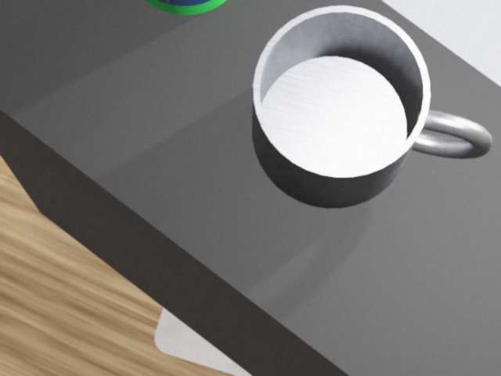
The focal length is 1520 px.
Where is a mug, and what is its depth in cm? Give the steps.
Location: (347, 108)
Edges: (253, 139), (427, 71)
Apparent size = √((427 − 253)² + (139 − 71)²) = 187 px
Physical size ≈ 9.6 cm
Distance from the camera = focal length × physical size / apparent size = 1520 × 9.6 / 187 = 78.0 cm
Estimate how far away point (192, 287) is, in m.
0.93
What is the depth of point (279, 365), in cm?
98.5
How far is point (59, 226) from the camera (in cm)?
124.5
